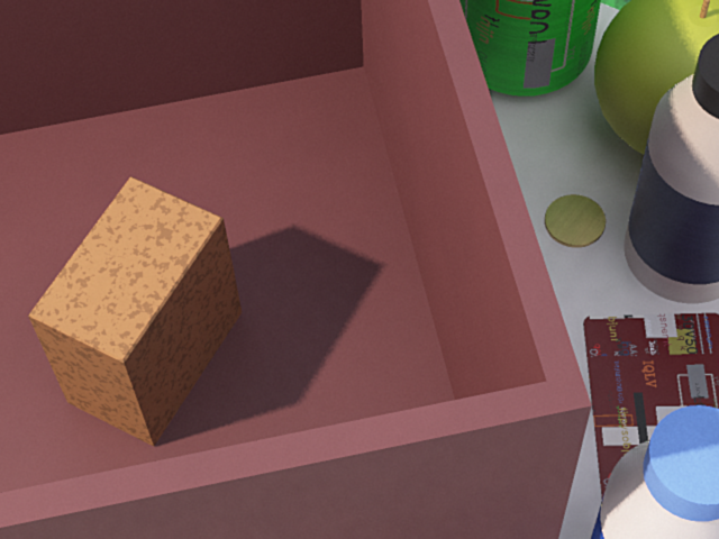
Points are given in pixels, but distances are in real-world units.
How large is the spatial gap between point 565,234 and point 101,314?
0.198m

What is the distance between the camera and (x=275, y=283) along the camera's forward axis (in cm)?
58.7

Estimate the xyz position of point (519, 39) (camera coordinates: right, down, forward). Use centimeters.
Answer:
(6.5, -9.3, 59.7)

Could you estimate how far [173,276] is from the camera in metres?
0.508

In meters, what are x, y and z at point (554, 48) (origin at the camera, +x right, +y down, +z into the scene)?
(0.079, -0.090, 0.603)

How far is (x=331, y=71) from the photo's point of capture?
2.100ft

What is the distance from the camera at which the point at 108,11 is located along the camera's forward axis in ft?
1.899

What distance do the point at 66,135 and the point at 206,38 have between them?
7.6cm

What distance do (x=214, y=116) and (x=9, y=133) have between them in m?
0.088

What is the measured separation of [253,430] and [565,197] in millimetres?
162

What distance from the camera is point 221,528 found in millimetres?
390

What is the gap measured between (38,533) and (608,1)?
1.366 metres

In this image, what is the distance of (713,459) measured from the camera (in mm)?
413

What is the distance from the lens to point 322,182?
611mm

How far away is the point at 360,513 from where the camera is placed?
0.402m

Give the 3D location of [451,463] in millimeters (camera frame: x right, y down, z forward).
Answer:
(24, 51, 385)

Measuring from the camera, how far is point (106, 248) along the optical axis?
51.5cm
